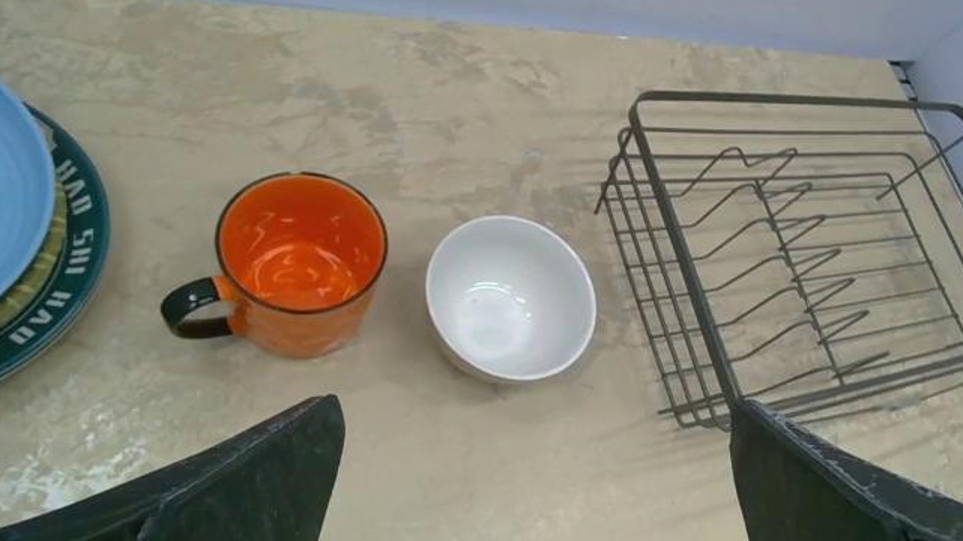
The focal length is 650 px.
If the goal is to move the gripper away from the handle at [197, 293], is the correct sideways direction left or right?
Right.
Straight-line distance from the fingertips of the gripper to the white bowl at [511, 301]: at most 10 cm?
Nope.
Where the mug is the reference, is the white bowl at [511, 301] right or left of it in the photo?
Right.
